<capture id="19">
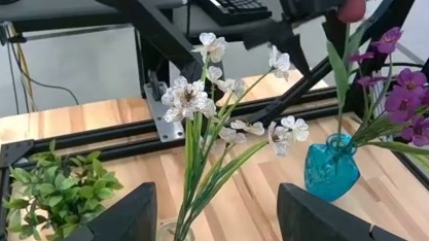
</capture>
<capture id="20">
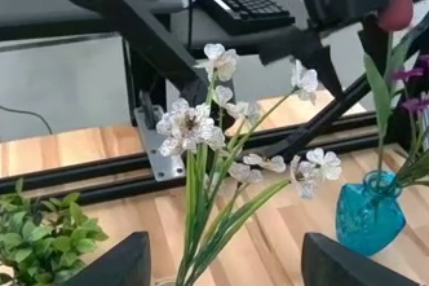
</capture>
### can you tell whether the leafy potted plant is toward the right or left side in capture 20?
left

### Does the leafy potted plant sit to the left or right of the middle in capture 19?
left

